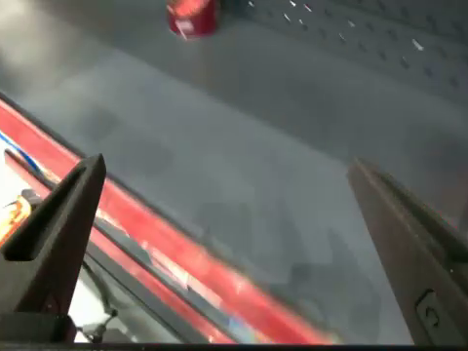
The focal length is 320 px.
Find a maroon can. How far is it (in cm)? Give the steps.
Location: (191, 23)
Endpoints: (168, 19), (216, 19)
Size in the image = 216 - 168 = 48 px
Actual size ≈ 6.0 cm
Distance = focal length · actual size / size in the image = 320 · 6.0 / 48 = 40.0 cm
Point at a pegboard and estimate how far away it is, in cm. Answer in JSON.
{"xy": [440, 43], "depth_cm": 32.7}
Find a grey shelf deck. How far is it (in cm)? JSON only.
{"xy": [230, 118], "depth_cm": 32.4}
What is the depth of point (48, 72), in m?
0.371
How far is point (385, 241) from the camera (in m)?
0.098
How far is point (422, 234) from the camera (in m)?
0.084
